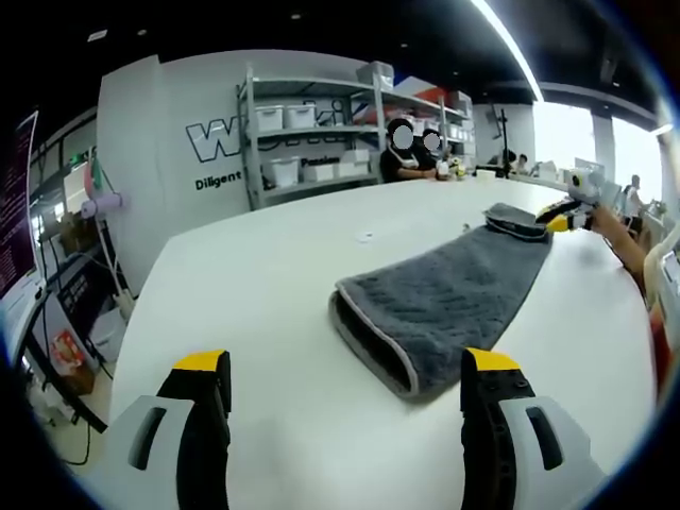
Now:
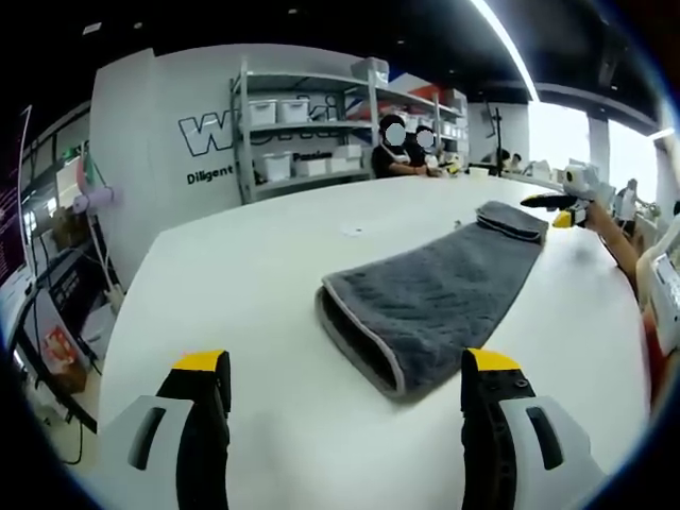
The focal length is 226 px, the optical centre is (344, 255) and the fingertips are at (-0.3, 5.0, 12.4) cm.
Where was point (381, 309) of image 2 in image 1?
[395, 313]
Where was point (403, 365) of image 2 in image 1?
[417, 367]
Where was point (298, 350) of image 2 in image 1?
[311, 353]
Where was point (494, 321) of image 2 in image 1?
[503, 323]
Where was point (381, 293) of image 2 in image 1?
[394, 298]
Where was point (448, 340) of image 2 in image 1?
[459, 342]
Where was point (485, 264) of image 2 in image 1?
[492, 266]
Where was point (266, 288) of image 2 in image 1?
[278, 293]
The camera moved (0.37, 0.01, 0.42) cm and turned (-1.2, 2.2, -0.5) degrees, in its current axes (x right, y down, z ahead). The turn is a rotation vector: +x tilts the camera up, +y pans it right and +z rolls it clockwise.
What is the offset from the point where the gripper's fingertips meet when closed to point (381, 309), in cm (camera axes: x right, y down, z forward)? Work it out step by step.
Same point in image 1: (395, 313)
Lens distortion: small
Corrected for the turn = (395, 313) rotated by (1.2, -2.2, 0.5) degrees = (385, 308)
Parallax in x = 385 - 381 = 4 px, too small to triangulate
Depth ≈ 20.2 cm
Right of the camera ≈ 3.5 cm
Down from the camera ≈ 5.0 cm
Offset = (right, down, depth) - fingertips = (3.5, 5.0, 20.2) - (-0.3, 5.0, 12.4) = (3.8, 0.0, 7.8) cm
Between the fingers? no
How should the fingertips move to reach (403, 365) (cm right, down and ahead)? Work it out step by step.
Same point in image 1: (417, 367)
Lens distortion: too large to triangulate
Depth ≈ 13.8 cm
Right of the camera ≈ 4.1 cm
Down from the camera ≈ 7.6 cm
Offset = (right, down, depth) - fingertips = (4.1, 7.6, 13.8) - (-0.3, 5.0, 12.4) = (4.4, 2.6, 1.4) cm
Between the fingers? no
